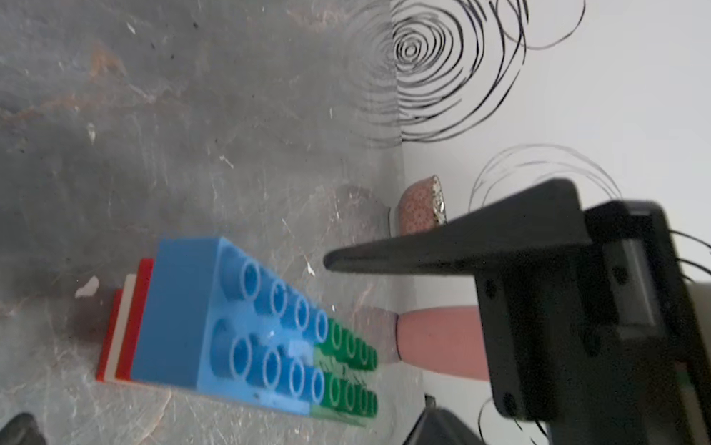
Input: How much more remote from the camera is the spot at (647, 139) than the spot at (283, 101)?
[1] 0.271 metres [2] 0.181 metres [3] 0.408 metres [4] 0.613 metres
Output: 3
Input: Depth reading at the spot at (699, 62)?
[1] 1.077 metres [2] 0.741 metres
Output: 2
Input: what depth is the spot at (590, 15) at
[1] 1.764 metres [2] 1.166 metres [3] 0.771 metres [4] 0.510 metres
Output: 3
Input: From the camera's point of view, is the spot at (201, 207) more than 0.1 metres away?
[1] No [2] Yes
Output: 2
Input: What's the z-distance of the spot at (453, 385) from the camera?
[1] 0.799 metres [2] 1.303 metres
Output: 1
